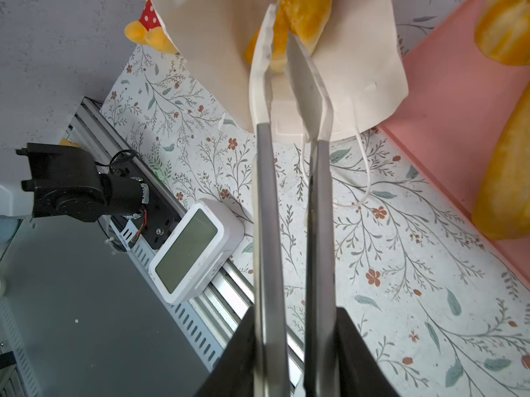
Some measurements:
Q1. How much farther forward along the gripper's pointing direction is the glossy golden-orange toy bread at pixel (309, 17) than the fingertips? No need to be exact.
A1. 22 centimeters.

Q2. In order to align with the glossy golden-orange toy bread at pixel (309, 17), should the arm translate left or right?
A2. Right.

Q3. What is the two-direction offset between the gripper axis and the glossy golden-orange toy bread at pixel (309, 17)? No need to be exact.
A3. 2 centimeters to the right; 14 centimeters up.

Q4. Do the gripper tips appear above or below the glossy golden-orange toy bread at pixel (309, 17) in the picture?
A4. Below.

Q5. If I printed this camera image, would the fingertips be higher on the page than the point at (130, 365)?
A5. Yes.

